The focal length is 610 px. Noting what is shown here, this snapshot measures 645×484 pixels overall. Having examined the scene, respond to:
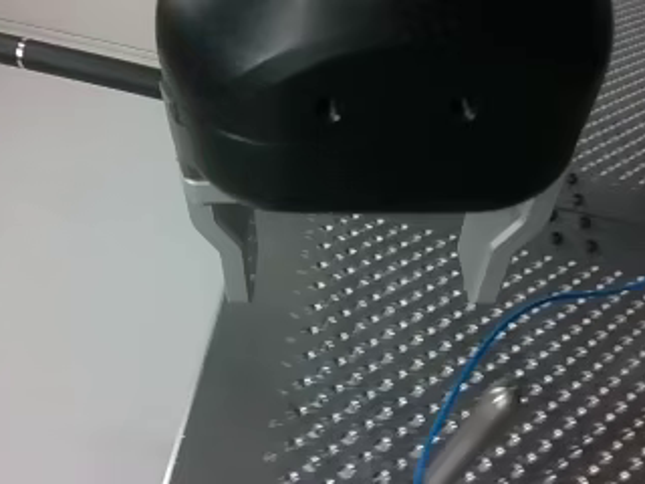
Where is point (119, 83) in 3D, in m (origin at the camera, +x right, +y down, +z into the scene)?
(-0.198, -0.155, 0.604)

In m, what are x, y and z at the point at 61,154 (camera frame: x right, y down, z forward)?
(-0.211, -0.071, 0.497)

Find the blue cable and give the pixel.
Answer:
[488,339]

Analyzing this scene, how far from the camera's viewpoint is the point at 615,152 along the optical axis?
638 mm

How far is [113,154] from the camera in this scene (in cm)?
51.2

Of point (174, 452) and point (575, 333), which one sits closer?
point (174, 452)

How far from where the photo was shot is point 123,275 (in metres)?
0.409

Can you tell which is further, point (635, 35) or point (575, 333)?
point (635, 35)

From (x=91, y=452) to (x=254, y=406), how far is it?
0.090m

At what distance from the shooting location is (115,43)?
25.00 inches

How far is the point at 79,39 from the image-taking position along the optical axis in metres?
0.626

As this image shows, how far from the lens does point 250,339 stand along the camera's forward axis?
1.259 feet

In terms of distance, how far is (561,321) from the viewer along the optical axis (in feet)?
1.479

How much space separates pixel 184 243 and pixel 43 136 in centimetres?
17.2

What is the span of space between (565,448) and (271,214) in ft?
0.841

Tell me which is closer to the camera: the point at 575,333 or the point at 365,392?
the point at 365,392

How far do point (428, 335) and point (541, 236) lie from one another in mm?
164

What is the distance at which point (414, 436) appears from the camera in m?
0.360
